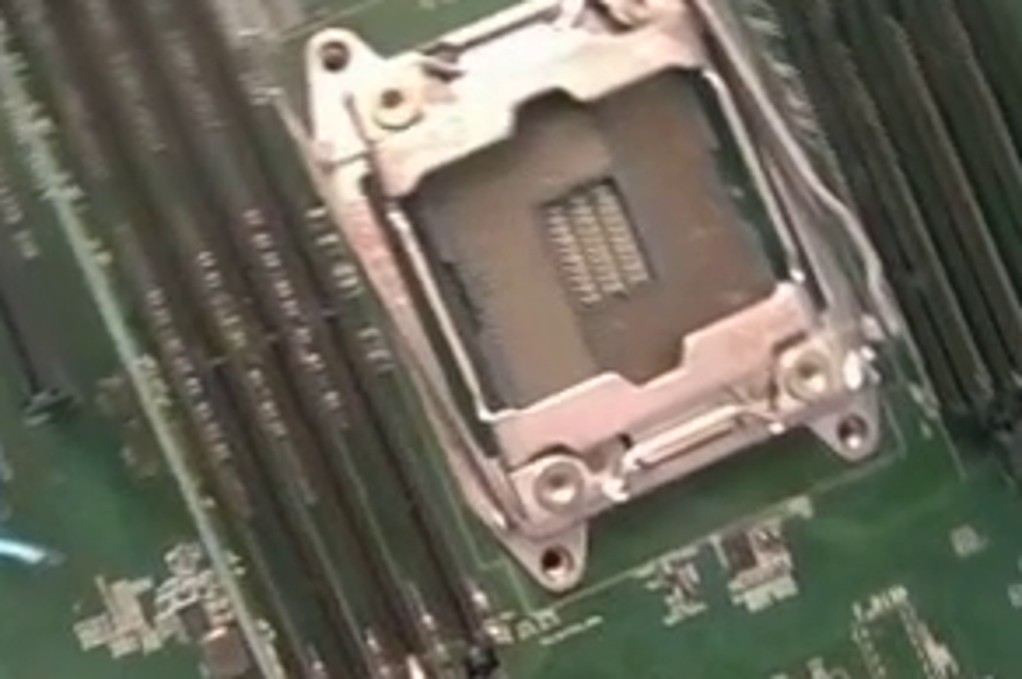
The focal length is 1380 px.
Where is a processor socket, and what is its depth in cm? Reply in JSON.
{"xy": [589, 222], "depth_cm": 23.4}
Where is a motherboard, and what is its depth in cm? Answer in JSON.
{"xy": [201, 302], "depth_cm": 23.1}
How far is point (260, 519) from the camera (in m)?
0.230
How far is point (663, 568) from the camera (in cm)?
23.7
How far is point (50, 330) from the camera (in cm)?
23.2
